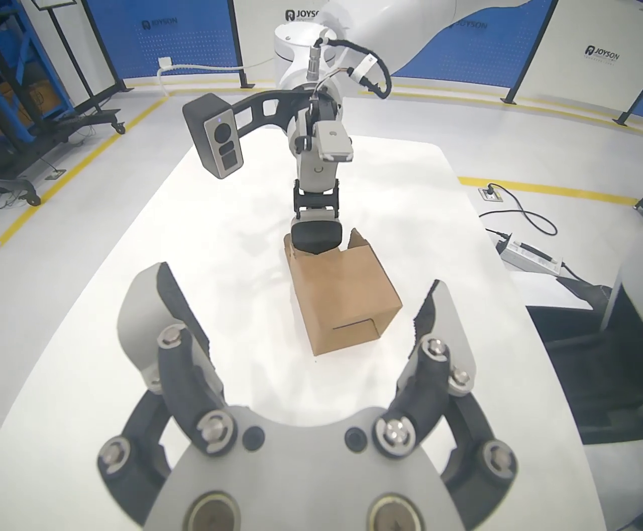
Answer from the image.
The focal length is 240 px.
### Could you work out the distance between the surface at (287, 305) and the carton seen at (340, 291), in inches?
3.6 inches

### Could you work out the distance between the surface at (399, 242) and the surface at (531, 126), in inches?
113.1 inches

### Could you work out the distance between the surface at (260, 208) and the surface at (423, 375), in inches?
15.2 inches

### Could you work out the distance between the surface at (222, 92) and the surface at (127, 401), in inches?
124.0 inches

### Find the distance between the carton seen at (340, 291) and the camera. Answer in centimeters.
23.6 centimeters

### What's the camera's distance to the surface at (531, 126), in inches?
81.2 inches

